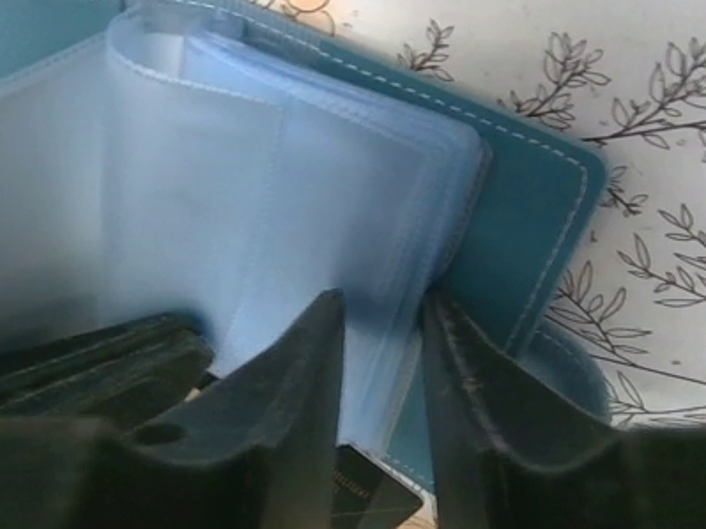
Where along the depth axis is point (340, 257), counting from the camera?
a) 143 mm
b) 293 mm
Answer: a
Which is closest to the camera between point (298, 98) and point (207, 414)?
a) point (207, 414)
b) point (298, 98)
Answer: a
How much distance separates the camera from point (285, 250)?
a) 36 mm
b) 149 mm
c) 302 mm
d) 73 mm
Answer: b
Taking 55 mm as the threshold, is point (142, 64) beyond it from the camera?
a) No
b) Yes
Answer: b
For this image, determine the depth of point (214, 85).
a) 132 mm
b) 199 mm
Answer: a
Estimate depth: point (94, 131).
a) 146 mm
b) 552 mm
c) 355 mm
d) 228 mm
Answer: a
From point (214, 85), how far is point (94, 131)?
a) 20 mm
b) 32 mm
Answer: b
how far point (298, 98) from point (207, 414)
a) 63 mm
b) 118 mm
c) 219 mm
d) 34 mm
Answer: a
